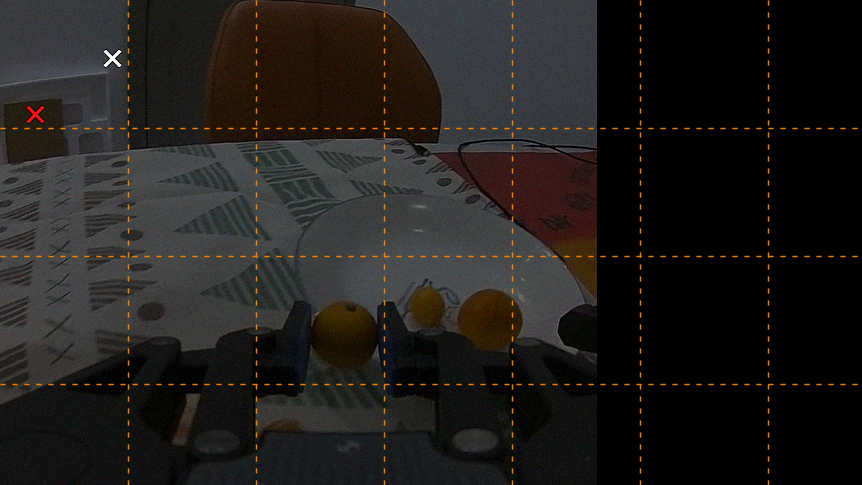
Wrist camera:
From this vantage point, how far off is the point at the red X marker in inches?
53.4 inches.
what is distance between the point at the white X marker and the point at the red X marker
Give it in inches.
13.9 inches.
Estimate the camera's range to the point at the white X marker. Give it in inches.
55.7 inches.
